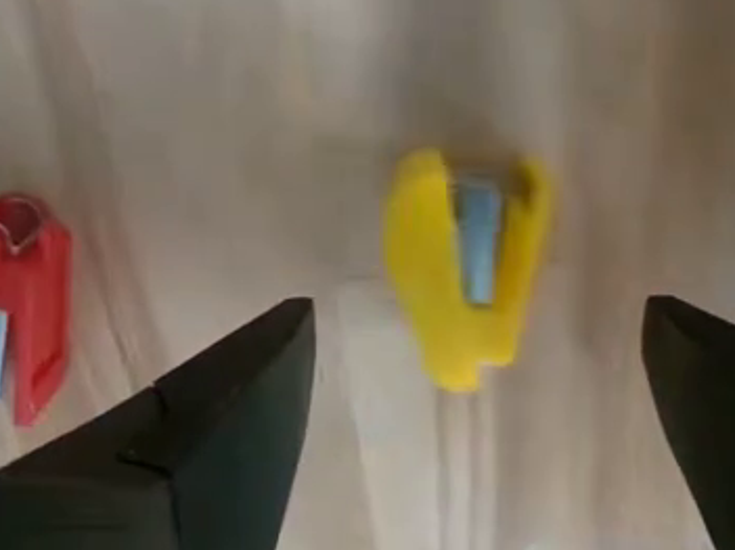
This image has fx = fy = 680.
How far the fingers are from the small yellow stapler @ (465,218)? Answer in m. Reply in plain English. The small yellow stapler @ (465,218) is located 0.018 m from the end effector's fingertips.
